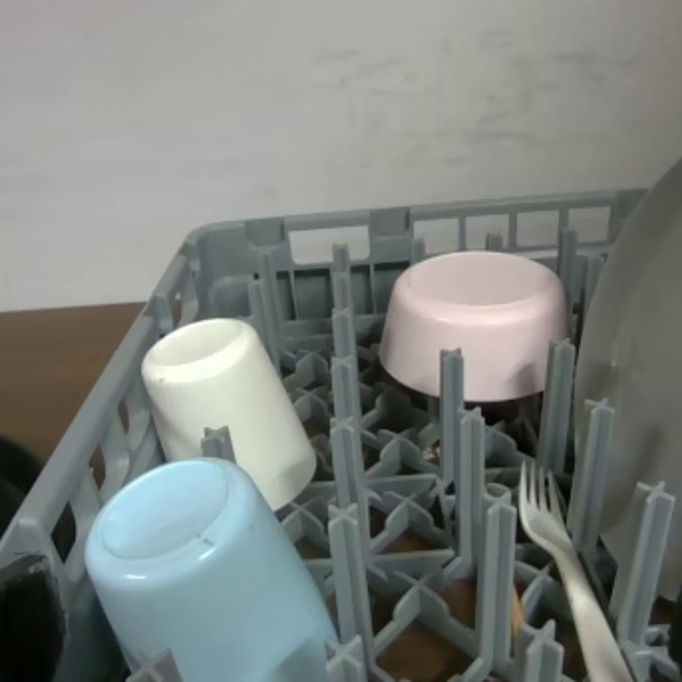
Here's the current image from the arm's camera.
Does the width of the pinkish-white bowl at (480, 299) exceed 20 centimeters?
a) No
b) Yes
a
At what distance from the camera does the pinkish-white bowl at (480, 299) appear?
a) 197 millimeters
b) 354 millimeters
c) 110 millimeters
b
